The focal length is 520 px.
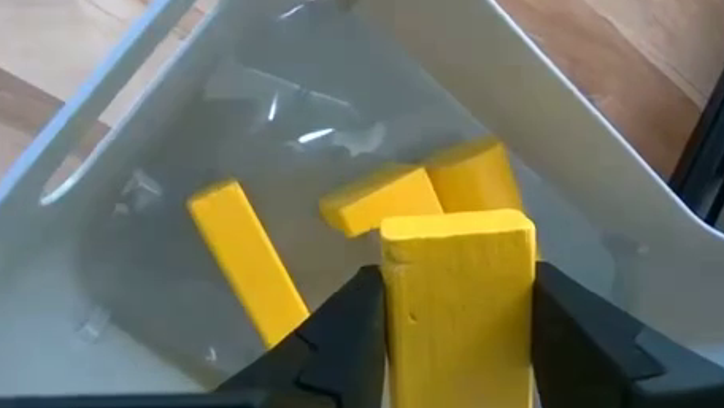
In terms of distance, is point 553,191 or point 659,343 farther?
point 553,191

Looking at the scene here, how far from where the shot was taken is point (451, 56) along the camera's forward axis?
0.165 m

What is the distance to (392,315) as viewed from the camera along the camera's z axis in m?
0.093

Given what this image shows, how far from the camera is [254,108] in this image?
16.8 cm

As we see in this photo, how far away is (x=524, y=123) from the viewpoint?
0.169m

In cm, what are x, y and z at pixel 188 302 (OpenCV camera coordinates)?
(-5.5, 3.1, 16.8)

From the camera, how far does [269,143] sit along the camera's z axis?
17.1cm

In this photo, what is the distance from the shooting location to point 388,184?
148mm

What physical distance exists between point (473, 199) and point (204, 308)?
0.093 meters

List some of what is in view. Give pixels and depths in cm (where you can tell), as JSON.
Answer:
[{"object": "clear bin", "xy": [554, 251]}, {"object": "yellow bar", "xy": [458, 323], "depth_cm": 9.2}]

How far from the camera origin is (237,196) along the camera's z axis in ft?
0.456

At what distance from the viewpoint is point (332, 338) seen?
7.4cm

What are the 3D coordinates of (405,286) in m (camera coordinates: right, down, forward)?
(0.008, 0.015, 0.092)

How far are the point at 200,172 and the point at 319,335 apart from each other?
0.345 ft

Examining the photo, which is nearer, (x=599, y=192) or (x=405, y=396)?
(x=405, y=396)

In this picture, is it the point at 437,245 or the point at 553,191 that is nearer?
the point at 437,245

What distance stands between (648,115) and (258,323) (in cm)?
18.2

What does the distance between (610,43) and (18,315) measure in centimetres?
22.8
